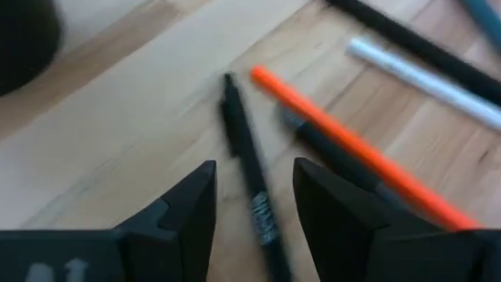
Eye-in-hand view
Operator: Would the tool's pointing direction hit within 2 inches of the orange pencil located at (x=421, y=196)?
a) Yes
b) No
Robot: b
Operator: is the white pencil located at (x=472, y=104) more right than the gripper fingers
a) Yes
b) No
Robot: a
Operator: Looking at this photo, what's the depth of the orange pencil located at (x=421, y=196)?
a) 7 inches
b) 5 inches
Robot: b
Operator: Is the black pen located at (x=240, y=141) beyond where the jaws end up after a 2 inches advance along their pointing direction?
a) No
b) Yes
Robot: a
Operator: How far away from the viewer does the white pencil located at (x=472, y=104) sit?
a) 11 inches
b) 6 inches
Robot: b
